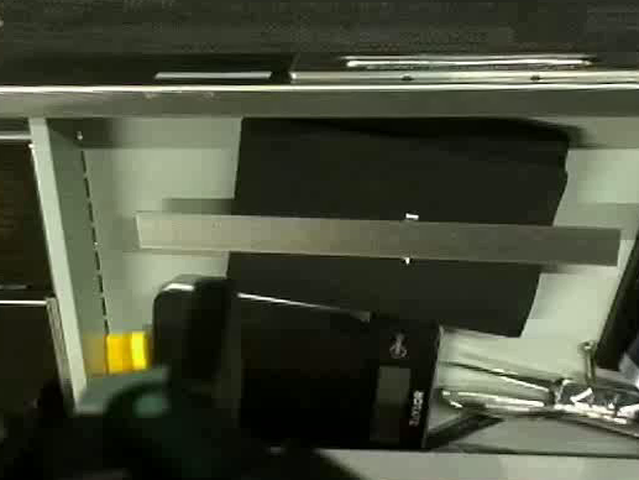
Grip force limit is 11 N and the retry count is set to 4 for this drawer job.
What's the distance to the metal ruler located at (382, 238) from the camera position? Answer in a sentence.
It's 57.7cm away.
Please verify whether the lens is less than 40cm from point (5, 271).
no
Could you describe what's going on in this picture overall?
The camera looks down into an open, light-coloured drawer holding a dark flat sheet, a black scale and some shiny metal utensils. A long flat metal strip lies across the dark sheet, and a blurry dark gripper reaches in from the lower left near something yellow.
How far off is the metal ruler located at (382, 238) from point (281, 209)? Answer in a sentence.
That's roughly 7.0cm.
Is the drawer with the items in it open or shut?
The drawer is open, with its contents showing.
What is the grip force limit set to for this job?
11 N
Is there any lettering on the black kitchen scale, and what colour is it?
Yes, there is pale, whitish lettering on the scale near its display panel.
